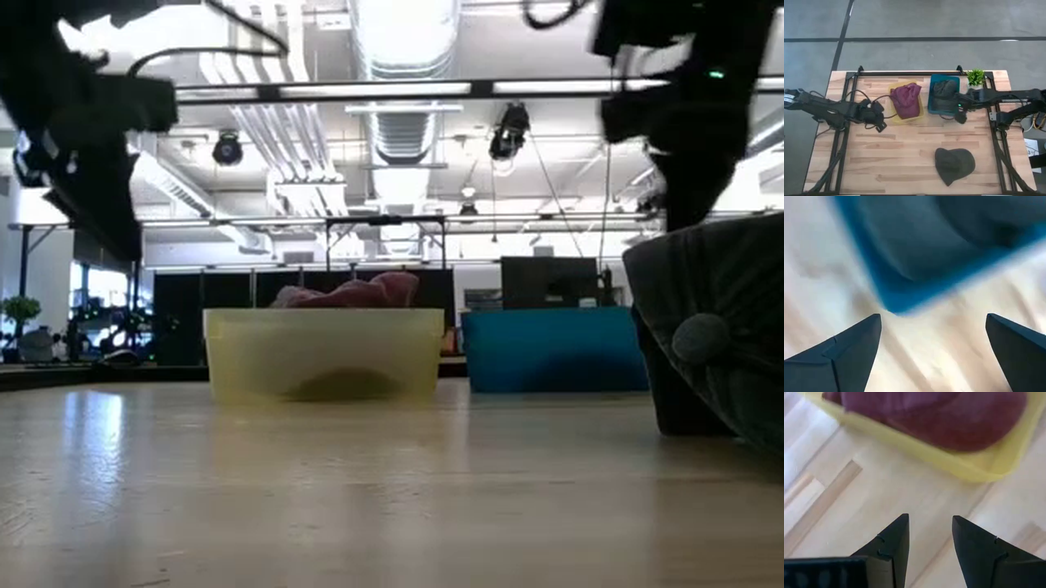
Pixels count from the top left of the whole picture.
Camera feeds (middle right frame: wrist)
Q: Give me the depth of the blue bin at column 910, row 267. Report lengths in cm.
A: roughly 22.1cm
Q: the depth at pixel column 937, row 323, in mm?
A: roughly 228mm
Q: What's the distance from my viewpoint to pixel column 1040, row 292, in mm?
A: roughly 248mm
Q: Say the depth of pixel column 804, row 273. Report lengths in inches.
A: roughly 8.0in
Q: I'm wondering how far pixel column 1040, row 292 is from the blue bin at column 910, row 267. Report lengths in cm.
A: roughly 19.1cm
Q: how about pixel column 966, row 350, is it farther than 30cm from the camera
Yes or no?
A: no
